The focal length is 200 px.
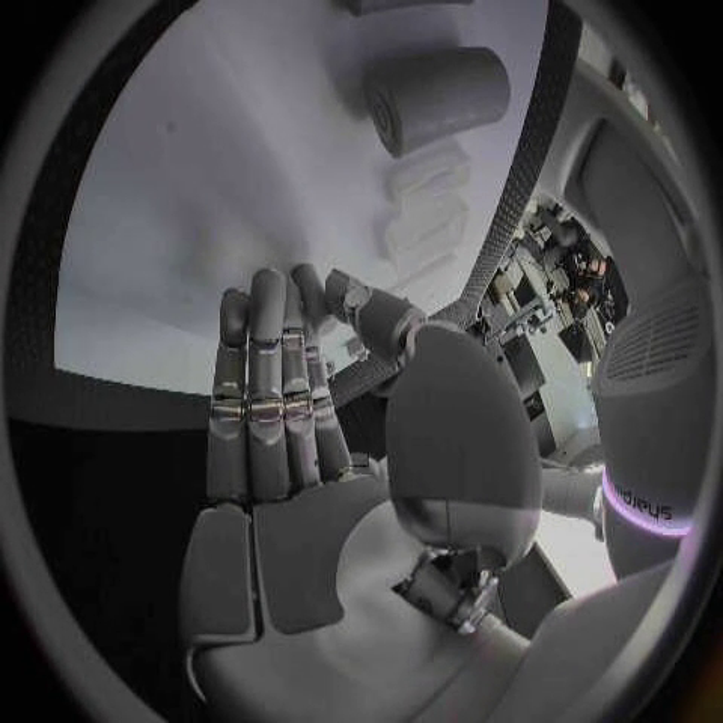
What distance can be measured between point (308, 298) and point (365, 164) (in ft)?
0.238

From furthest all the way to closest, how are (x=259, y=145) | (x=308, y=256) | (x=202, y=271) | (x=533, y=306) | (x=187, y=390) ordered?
(x=533, y=306) > (x=187, y=390) > (x=308, y=256) > (x=202, y=271) > (x=259, y=145)

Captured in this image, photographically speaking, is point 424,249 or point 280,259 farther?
point 424,249

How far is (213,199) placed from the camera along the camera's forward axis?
0.234 feet

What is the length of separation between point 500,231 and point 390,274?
17.8cm

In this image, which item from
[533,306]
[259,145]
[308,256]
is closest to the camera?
[259,145]

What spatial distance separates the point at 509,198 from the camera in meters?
0.160

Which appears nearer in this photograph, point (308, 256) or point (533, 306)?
point (308, 256)

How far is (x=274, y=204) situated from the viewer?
9.2cm

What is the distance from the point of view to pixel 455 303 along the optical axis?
380 millimetres

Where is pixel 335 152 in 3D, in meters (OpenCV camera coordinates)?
(-0.011, -0.086, 0.083)

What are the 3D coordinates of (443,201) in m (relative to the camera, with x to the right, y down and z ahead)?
(0.072, -0.104, 0.137)

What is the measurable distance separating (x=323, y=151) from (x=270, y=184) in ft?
0.097

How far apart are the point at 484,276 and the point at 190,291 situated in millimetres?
431

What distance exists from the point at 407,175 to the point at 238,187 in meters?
0.101

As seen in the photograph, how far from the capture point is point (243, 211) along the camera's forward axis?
85 millimetres

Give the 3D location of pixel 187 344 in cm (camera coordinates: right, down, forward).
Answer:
(-14.2, -1.1, 13.6)

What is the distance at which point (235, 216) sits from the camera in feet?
0.279

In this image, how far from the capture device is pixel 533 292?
3.421 ft

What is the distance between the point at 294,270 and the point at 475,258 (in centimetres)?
25.3

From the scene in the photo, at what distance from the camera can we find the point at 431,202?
0.135 meters

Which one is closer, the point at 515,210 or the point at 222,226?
the point at 222,226

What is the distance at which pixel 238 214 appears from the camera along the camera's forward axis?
0.085 metres
